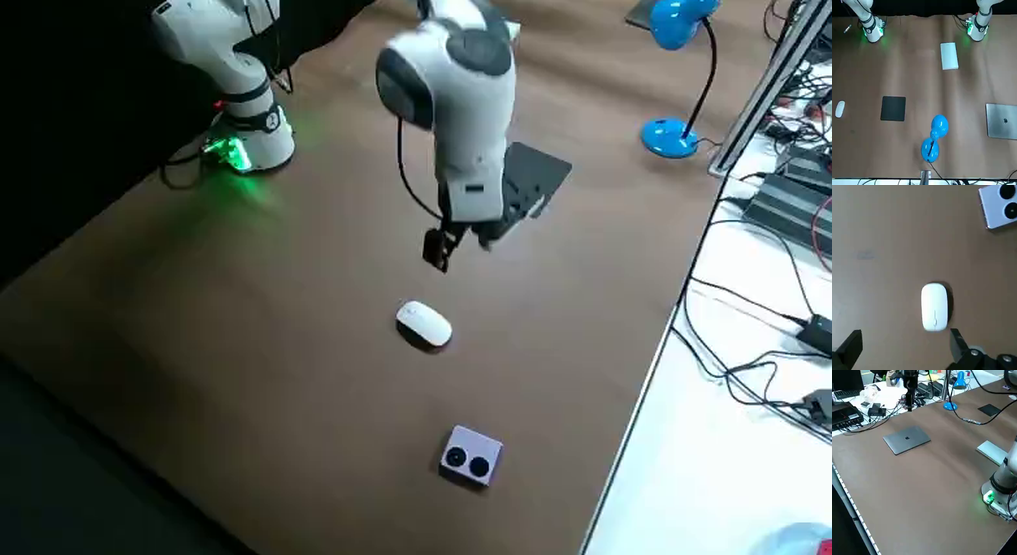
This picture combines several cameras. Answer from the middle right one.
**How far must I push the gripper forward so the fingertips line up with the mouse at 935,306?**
0.173m.

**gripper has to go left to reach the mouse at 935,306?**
No.

